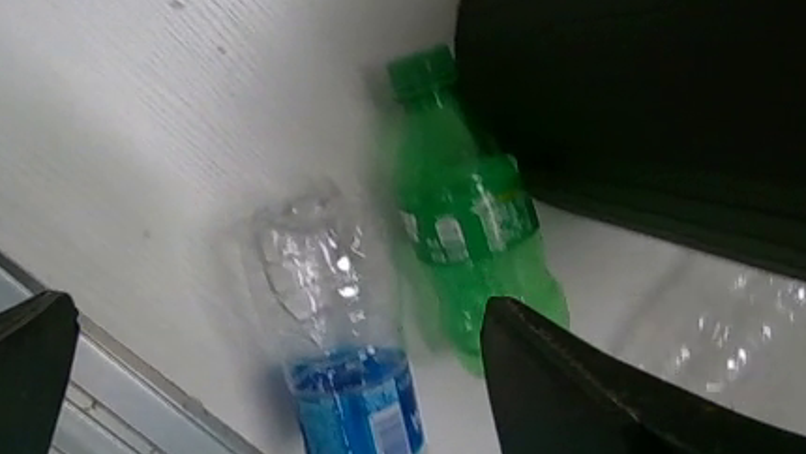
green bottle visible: Yes.
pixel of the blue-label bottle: <353, 419>
